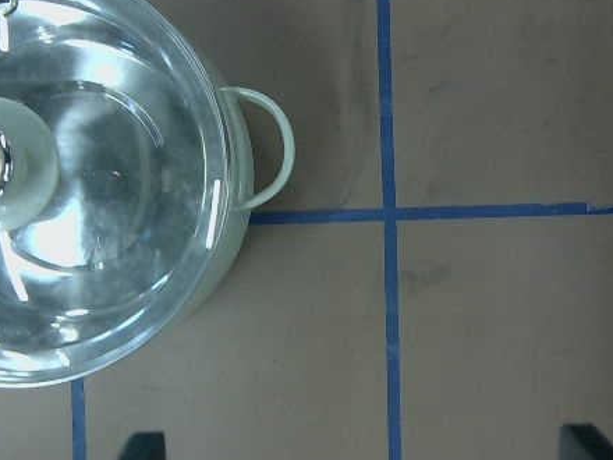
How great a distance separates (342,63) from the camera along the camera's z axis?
1.606 feet

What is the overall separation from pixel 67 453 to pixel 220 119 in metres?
0.31

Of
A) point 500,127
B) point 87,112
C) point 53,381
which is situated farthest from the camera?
point 500,127

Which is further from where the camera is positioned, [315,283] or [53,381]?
[315,283]

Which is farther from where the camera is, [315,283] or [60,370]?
[315,283]

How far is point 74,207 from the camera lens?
449mm

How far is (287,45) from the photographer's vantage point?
48.9 centimetres

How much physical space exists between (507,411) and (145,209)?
12.35 inches

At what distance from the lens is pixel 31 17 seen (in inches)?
15.40

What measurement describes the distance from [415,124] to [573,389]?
0.24m

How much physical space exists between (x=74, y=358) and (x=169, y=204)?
4.70 inches

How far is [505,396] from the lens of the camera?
1.649 feet

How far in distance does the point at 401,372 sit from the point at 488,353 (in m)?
0.07

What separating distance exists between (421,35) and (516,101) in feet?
0.29

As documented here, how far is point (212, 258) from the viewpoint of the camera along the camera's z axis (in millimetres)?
374

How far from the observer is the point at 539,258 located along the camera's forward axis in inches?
19.56

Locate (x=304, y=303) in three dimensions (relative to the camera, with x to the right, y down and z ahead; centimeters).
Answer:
(-0.2, 5.6, 49.9)

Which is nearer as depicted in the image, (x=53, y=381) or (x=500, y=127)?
(x=53, y=381)

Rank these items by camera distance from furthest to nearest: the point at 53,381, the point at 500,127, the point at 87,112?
the point at 500,127 > the point at 87,112 > the point at 53,381

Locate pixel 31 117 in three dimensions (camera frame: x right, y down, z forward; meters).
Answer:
(-0.142, -0.058, 0.331)

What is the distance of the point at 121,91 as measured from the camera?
0.44 m

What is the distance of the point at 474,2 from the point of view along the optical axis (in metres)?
0.49

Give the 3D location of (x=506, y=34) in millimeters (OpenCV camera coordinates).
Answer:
(154, -151, 487)
